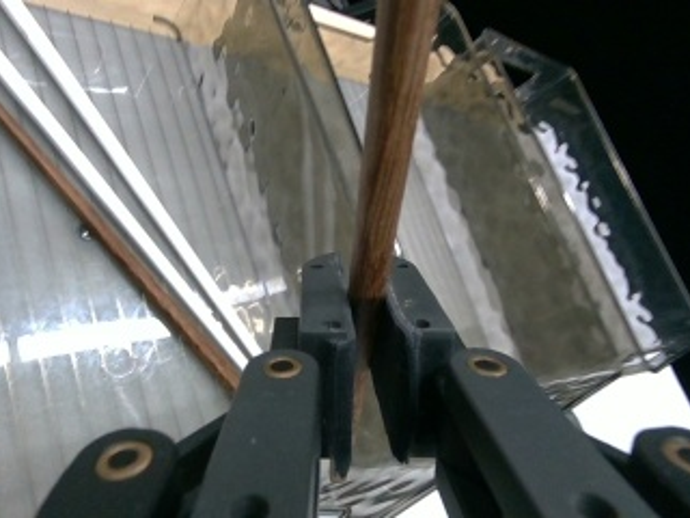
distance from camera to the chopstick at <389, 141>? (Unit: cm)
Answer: 7.2 centimetres
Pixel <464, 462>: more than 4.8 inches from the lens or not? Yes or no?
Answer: no
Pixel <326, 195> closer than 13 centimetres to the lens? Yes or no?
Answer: no
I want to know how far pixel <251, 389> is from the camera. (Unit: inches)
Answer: 2.5 inches
